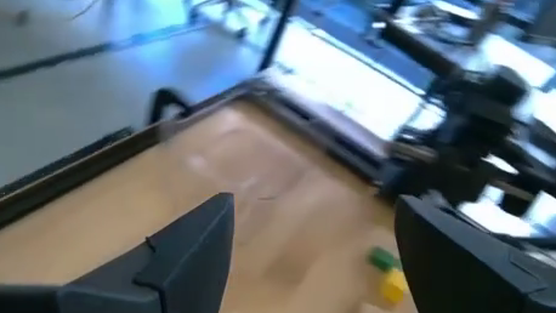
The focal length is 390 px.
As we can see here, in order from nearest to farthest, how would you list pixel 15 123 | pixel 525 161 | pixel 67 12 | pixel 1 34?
pixel 525 161 < pixel 15 123 < pixel 1 34 < pixel 67 12

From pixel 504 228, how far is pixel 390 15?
27.10 inches

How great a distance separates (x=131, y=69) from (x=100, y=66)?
17.0cm

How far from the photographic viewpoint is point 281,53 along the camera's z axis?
2869mm

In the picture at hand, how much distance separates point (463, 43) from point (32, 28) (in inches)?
88.62

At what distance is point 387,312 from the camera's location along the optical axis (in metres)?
0.537

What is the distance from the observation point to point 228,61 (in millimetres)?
2746

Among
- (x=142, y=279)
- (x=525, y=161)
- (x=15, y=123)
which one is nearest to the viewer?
(x=142, y=279)

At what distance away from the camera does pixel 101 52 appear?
7.460 ft

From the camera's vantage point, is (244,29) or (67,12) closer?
(67,12)

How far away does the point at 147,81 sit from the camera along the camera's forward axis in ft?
7.288

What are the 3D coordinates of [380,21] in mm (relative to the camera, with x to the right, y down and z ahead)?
(294, -389, 1109)

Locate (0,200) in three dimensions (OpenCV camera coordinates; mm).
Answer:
(-304, 48, 429)

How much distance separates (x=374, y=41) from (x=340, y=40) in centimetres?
230.8

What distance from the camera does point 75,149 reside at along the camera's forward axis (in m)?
1.672

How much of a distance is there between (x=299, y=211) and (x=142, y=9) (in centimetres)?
274.5

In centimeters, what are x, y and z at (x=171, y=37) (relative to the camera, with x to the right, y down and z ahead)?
(-74.2, -83.7, 271.8)

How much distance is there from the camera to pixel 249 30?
10.303 feet

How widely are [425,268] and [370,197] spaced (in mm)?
638

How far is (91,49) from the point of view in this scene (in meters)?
2.265

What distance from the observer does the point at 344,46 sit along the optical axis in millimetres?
3322

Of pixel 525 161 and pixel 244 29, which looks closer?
pixel 525 161

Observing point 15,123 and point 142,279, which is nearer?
point 142,279
